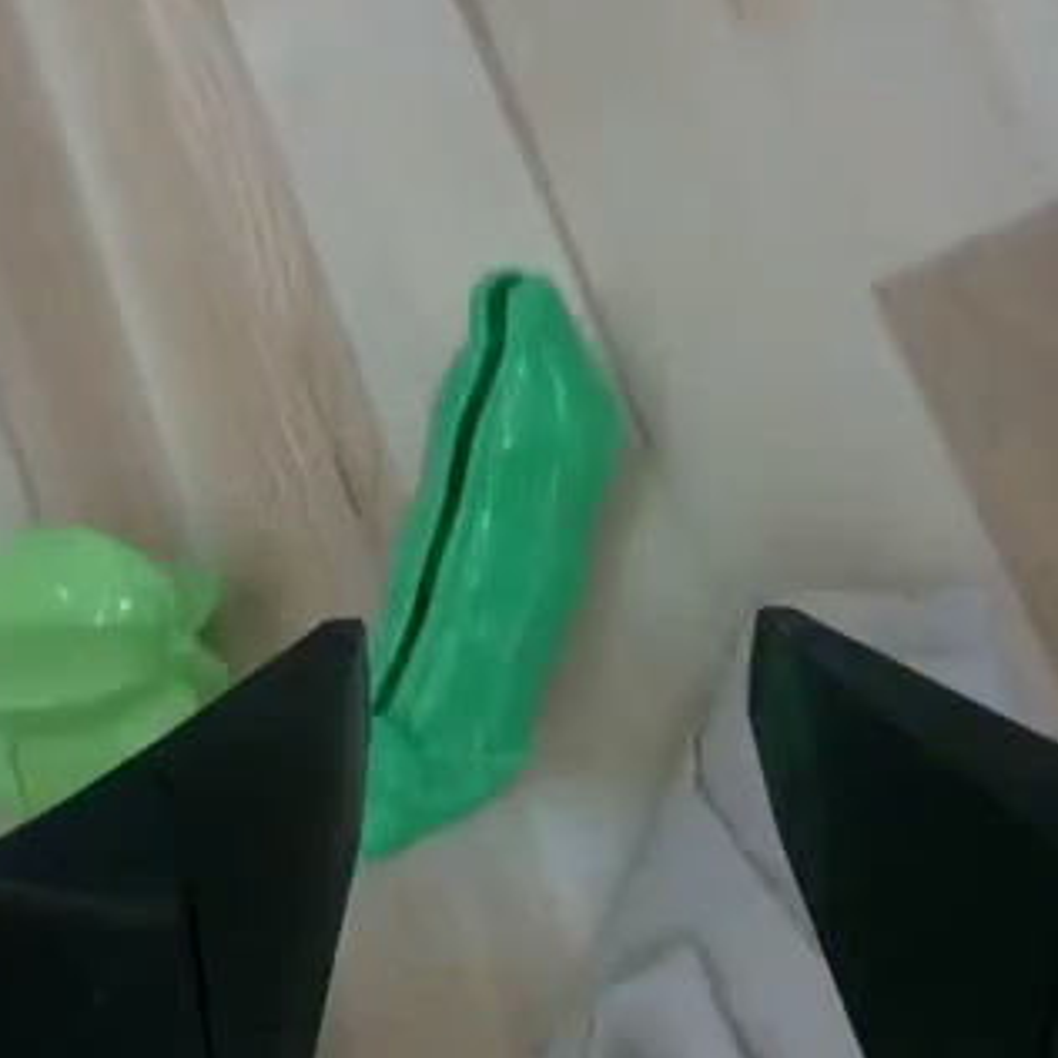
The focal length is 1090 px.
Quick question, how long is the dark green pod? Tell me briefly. Probably 87 millimetres.
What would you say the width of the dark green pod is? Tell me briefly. My estimate is 31 millimetres.
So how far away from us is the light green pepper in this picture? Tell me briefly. The depth is 175 millimetres.
